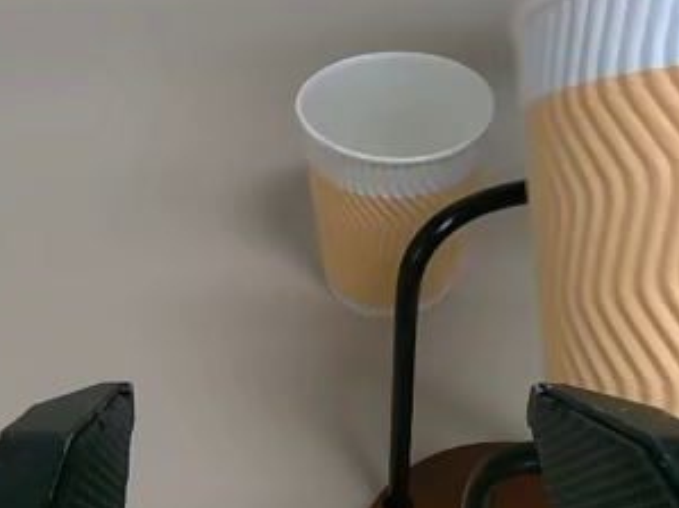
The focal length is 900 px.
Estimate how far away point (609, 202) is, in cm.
17.4
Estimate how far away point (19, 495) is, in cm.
7.3
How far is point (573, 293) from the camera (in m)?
0.18
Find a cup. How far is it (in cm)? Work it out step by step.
Pixel: (394, 123)
Edge pixels: (315, 195), (476, 167)
Span in pixels = sqrt((476 - 315)^2 + (195 - 167)^2) = 163 px
Actual span ≈ 6.0 cm
Distance from the camera = focal length * actual span / span in pixels = 900 * 6.0 / 163 = 33.1 cm
